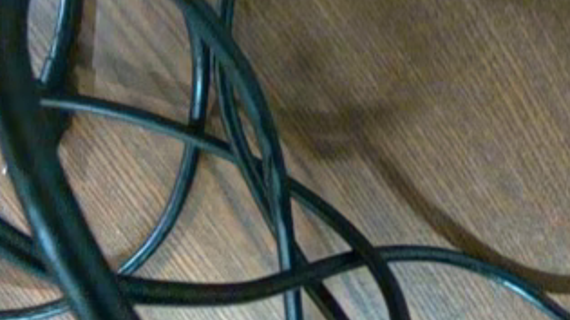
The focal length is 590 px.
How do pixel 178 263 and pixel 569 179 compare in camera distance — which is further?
pixel 178 263

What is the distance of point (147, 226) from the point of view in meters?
0.216

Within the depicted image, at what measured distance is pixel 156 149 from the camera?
211 mm

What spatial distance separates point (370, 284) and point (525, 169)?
6.9 cm

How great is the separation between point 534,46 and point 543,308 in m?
0.093

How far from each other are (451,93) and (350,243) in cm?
6.2

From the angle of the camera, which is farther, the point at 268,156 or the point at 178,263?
the point at 178,263

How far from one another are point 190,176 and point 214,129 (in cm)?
1.9

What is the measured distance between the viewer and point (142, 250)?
0.706ft

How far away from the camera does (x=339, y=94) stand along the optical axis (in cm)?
20.1

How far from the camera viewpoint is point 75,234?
0.077 m

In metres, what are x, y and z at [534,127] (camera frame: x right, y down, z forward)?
(0.086, -0.011, 0.195)

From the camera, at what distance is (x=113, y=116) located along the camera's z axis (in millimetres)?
206

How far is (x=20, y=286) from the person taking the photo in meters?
0.225

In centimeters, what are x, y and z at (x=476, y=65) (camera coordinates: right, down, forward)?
(6.5, -3.1, 19.4)

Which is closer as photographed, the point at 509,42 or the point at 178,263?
the point at 509,42

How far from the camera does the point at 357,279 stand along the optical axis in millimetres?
211

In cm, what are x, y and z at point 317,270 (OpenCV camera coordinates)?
(1.2, 3.8, 20.2)

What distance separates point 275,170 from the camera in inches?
7.79

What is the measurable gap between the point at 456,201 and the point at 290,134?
63 mm
